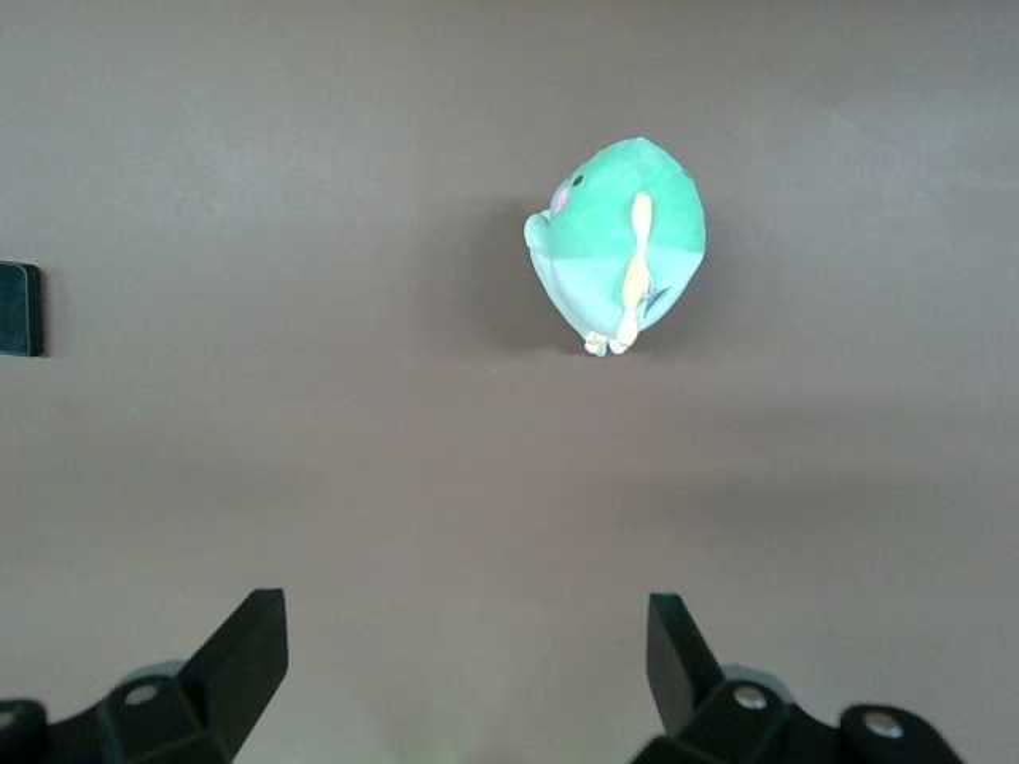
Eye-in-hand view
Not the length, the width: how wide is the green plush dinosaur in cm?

12.8 cm

